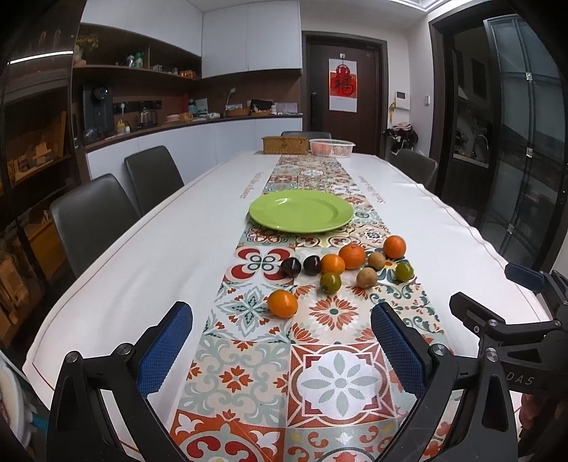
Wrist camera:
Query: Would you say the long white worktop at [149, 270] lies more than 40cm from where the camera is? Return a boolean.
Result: False
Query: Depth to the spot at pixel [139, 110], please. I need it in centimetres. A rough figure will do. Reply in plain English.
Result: It's roughly 126cm from the lens.
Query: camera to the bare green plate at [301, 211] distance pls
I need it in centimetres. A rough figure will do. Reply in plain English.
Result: The bare green plate at [301, 211] sits about 47cm away.
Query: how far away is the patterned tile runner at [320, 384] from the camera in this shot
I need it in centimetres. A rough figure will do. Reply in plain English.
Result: I'd say 17cm.
